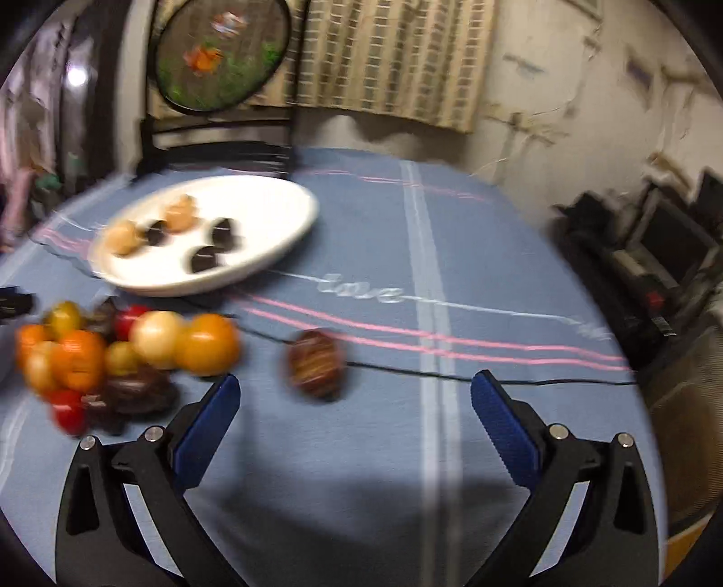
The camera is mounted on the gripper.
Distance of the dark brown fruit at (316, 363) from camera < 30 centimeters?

yes

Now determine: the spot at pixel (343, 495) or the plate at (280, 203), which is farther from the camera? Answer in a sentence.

Comparing the plate at (280, 203) and the spot at pixel (343, 495), the more distant object is the plate at (280, 203).

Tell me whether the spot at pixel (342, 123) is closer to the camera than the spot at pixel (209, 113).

no

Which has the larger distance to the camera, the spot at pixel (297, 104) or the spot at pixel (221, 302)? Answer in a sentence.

Between the spot at pixel (297, 104) and the spot at pixel (221, 302), the greater distance from the camera belongs to the spot at pixel (297, 104).

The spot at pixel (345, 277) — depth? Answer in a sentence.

Seen from the camera, the spot at pixel (345, 277) lies at a depth of 24.4 centimeters.

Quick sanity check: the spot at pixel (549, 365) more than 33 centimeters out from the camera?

no

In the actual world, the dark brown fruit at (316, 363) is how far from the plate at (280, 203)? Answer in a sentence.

The direct distance between the dark brown fruit at (316, 363) and the plate at (280, 203) works out to 23.5 centimeters.

